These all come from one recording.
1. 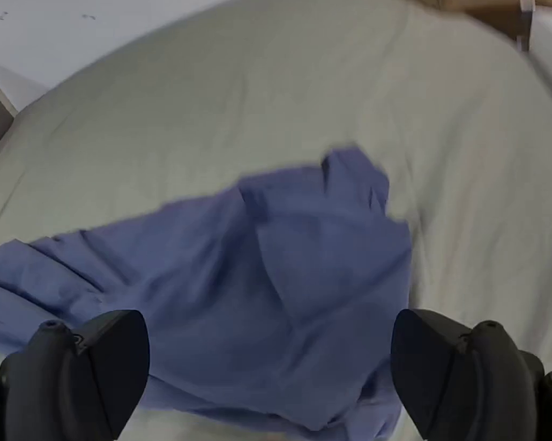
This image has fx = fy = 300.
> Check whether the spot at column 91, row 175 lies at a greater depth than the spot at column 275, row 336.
Yes.
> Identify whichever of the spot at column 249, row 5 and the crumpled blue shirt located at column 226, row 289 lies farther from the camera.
spot at column 249, row 5
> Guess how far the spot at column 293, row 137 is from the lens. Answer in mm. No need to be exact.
330
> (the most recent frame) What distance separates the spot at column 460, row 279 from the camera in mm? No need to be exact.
201
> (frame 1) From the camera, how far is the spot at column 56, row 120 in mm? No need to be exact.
636
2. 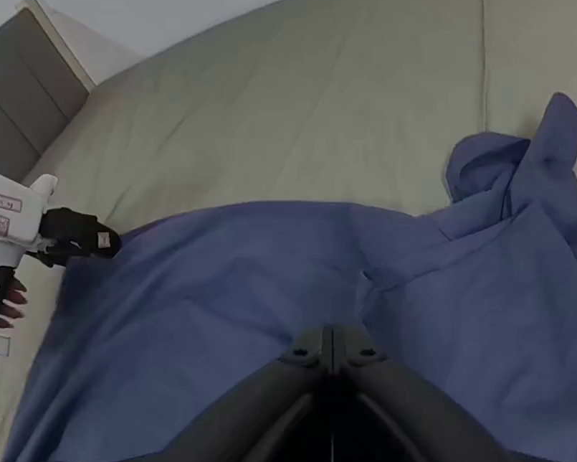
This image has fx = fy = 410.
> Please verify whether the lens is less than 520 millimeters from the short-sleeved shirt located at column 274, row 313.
Yes.
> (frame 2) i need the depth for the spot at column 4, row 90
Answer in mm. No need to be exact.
904
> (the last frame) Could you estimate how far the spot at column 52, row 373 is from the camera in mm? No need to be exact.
397
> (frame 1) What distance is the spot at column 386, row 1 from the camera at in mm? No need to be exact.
506
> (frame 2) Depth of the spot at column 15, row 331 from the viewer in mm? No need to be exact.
506
